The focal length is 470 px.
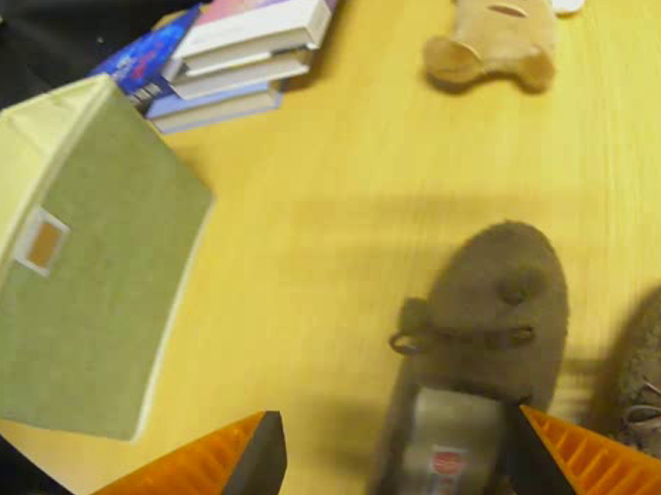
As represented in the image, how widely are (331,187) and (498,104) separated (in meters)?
0.17

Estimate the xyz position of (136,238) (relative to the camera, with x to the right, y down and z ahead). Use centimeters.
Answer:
(-15.7, -0.7, 35.6)

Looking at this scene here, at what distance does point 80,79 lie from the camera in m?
0.97

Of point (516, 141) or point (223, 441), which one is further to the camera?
point (516, 141)

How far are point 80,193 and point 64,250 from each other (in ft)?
0.15

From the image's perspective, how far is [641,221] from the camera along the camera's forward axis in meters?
0.27

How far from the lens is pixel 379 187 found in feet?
1.24

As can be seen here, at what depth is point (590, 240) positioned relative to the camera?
28.3 centimetres

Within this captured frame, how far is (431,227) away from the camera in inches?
13.41

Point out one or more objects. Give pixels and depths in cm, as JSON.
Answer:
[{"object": "tan plush toy", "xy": [497, 19], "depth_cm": 34.9}, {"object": "green fabric storage box", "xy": [66, 264], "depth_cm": 29.0}]

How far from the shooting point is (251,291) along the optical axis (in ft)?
1.24

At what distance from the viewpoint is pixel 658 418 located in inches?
6.29

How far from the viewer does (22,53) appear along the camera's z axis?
0.86 m

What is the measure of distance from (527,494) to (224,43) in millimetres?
469

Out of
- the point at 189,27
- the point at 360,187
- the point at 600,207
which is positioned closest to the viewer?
the point at 600,207

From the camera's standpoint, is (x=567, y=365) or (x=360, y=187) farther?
(x=360, y=187)

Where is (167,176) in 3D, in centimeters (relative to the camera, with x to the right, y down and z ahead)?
(-14.2, -6.8, 38.3)

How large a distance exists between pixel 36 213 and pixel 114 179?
7.8 centimetres
